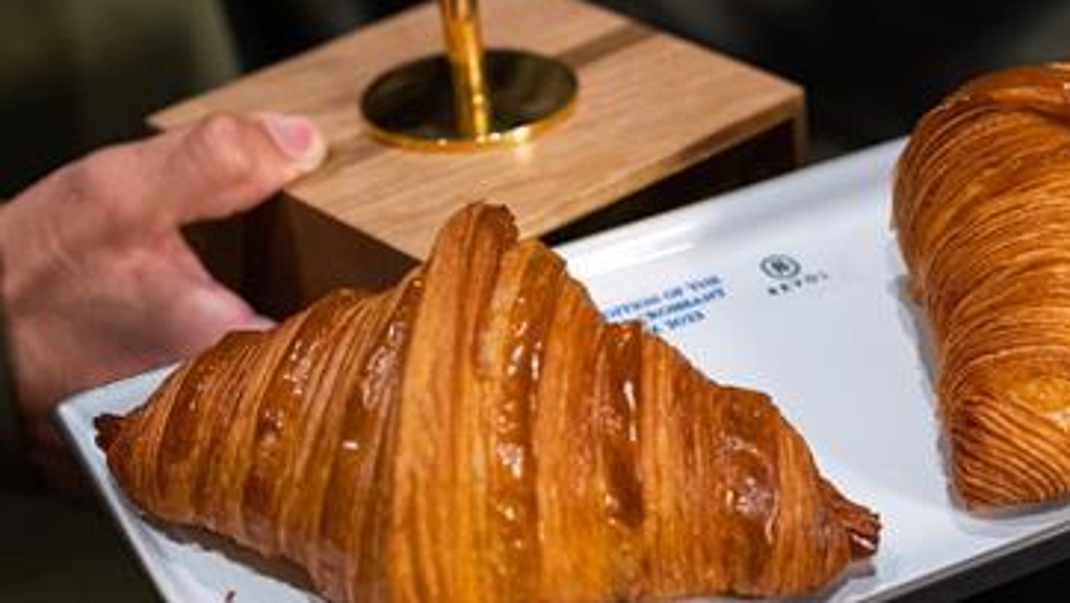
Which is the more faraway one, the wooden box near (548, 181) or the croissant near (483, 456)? The wooden box
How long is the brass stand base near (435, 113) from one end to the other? 6.0 cm
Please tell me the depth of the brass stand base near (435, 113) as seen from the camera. 78.5 cm
